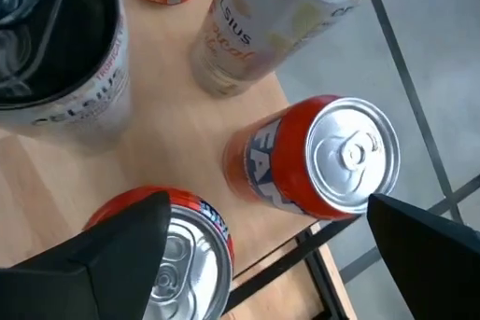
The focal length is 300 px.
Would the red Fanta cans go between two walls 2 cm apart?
Nope.
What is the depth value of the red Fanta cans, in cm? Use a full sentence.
Judging by eye, the red Fanta cans is 13.8 cm from the camera.
